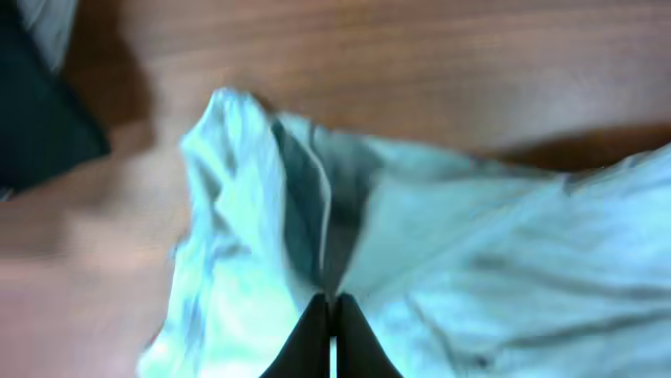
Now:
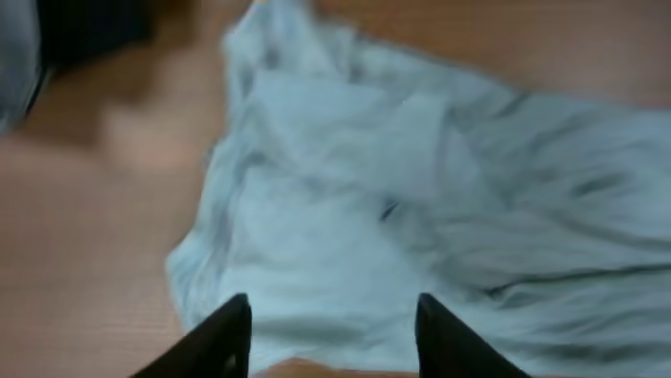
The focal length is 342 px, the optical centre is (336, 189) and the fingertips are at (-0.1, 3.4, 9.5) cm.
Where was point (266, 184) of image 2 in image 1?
[236, 276]
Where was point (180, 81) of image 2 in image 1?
[142, 182]
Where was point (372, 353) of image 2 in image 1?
out of view
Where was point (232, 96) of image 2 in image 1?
[193, 194]
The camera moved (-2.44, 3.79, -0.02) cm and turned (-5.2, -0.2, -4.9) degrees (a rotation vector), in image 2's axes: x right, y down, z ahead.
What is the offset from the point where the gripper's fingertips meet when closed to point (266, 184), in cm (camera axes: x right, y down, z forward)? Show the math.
Match in image 1: (236, 276)
Lens distortion: small
Corrected for the turn = (236, 276) rotated by (5.2, 0.2, 4.9) degrees = (233, 235)
Disparity in y = 235 - 184 = 51 px
Pixels from centre = 235 - 189 = 46 px
Depth = (focal length · move down - pixels from centre · move ahead) / disparity = (342 · 3.79 - 46 · (-0.02)) / 51 = (1296.18 - (-0.92)) / 51 = 1297.1 / 51 = 25.4 cm
Right of the camera = (x - centre x) · depth / focal length = (266 - 336) · 25.4 / 342 = -5.2 cm
Down from the camera = (y - centre y) · depth / focal length = (184 - 189) · 25.4 / 342 = -0.4 cm
From the fingertips = (right, down, depth) - fingertips = (-5.2, -0.4, 25.4) - (-0.1, 3.4, 9.5) = (-5.1, -3.8, 15.9) cm
Between the fingers? no
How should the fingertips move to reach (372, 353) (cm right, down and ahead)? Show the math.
Match in image 1: out of view, so can't triangulate
Estimated depth ≈ 30.1 cm
Right of the camera = (x - centre x) · depth / focal length = (372 - 336) · 30.1 / 342 = 3.2 cm
Down from the camera = (y - centre y) · depth / focal length = (353 - 189) · 30.1 / 342 = 14.4 cm
From the fingertips = (right, down, depth) - fingertips = (3.2, 14.4, 30.1) - (-0.1, 3.4, 9.5) = (3.3, 11.0, 20.6) cm
Between the fingers? no
